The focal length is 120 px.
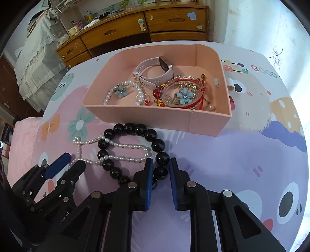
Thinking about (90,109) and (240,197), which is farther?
(90,109)

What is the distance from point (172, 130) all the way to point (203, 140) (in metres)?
0.04

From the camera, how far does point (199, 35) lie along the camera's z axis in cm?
49.7

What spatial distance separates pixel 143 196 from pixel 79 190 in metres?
0.14

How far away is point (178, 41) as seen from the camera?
9.19 inches

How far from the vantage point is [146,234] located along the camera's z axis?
0.10m

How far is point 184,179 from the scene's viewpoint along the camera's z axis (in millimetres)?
88

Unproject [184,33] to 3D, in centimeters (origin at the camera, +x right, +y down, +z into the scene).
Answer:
(14.4, -58.6, 50.3)

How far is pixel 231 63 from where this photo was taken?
0.595 feet

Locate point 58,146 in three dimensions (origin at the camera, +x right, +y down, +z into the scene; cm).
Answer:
(-20.4, 2.6, 17.5)

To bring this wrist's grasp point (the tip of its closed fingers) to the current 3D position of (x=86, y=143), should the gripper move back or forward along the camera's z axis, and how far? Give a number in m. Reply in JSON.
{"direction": "forward", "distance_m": 0.034}

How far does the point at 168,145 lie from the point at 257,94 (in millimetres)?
181

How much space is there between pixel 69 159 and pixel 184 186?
18.2cm

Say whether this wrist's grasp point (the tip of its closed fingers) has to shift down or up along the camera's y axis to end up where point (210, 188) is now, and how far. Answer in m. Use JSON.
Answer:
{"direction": "down", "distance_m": 0.024}

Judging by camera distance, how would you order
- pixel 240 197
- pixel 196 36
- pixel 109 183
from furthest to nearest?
pixel 196 36 → pixel 109 183 → pixel 240 197

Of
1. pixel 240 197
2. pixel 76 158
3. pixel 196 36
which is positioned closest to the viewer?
pixel 240 197

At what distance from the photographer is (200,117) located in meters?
0.10

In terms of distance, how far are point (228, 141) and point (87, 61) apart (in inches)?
17.61

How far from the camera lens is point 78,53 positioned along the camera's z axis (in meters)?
0.62

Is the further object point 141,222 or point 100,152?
point 100,152

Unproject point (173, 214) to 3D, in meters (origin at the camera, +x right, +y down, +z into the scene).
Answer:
(0.015, 0.090, 0.109)

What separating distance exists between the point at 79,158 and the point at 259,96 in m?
0.32

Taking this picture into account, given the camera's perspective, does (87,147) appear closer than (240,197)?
No

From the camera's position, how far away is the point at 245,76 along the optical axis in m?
0.16

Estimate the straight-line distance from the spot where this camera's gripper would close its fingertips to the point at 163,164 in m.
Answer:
0.006

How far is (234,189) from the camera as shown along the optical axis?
0.350ft

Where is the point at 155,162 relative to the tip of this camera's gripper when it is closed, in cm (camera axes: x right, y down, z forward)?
(-0.7, -0.3, 0.6)
